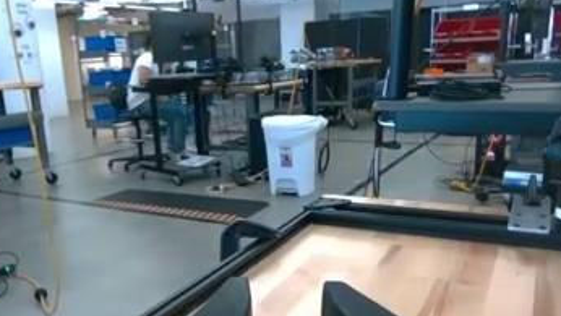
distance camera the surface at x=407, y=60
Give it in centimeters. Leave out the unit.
120.2
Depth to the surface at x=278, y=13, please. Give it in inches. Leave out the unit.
242.5
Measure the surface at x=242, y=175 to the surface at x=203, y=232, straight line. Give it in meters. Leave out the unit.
1.256
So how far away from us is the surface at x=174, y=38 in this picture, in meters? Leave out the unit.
4.399
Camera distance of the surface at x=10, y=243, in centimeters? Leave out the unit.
324.8
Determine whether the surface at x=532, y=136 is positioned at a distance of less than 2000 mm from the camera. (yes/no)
Yes
